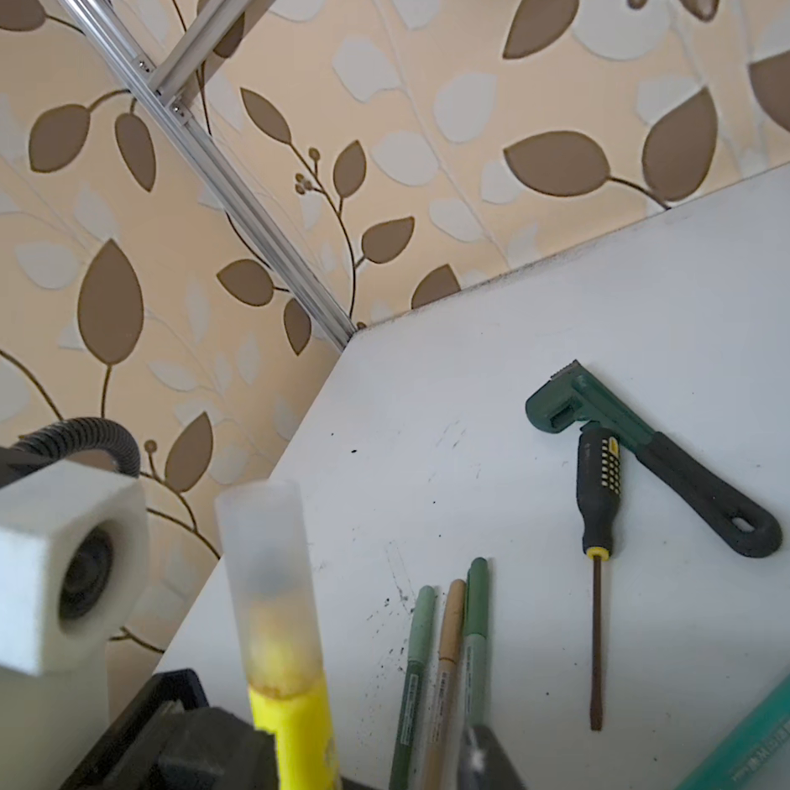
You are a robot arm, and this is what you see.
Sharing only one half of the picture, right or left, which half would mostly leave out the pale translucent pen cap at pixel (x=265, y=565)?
Right
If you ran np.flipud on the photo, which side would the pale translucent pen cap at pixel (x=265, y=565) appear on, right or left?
Left
